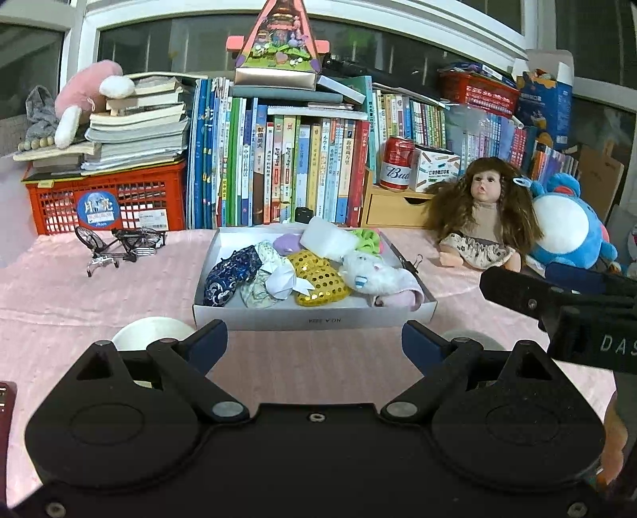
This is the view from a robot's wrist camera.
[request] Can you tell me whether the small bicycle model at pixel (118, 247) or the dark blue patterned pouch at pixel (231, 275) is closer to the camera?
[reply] The dark blue patterned pouch
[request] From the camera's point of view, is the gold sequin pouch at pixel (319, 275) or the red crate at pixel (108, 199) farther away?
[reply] The red crate
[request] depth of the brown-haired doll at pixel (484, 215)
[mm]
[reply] ~524 millimetres
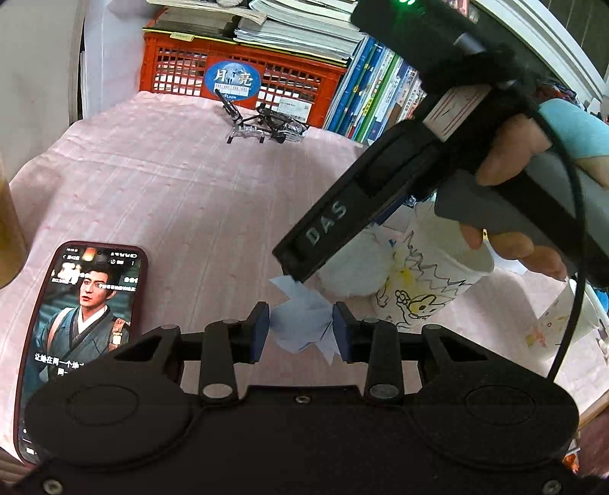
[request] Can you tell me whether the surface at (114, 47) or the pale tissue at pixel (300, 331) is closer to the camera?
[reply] The pale tissue at pixel (300, 331)
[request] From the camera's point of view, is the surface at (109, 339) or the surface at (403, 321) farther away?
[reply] The surface at (403, 321)
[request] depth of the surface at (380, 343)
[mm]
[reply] ~83 millimetres
